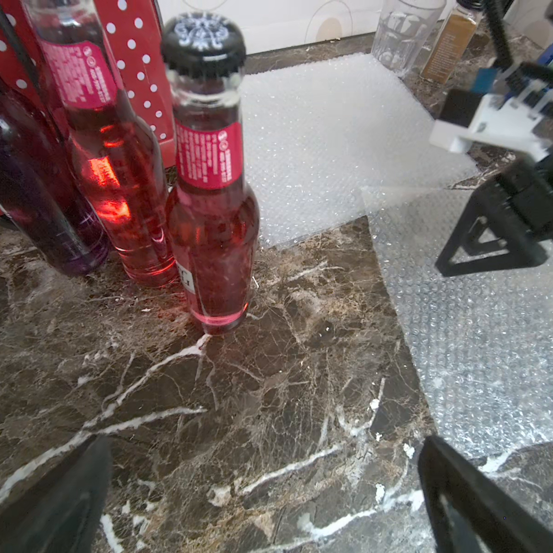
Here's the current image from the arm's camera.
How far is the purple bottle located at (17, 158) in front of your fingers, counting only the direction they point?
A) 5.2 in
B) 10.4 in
A) 5.2 in
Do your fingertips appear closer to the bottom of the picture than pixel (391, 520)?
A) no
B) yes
A) no
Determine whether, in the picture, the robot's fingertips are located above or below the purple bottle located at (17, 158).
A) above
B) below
B) below
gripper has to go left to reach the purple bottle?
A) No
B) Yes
B) Yes
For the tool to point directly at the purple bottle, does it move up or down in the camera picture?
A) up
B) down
A) up
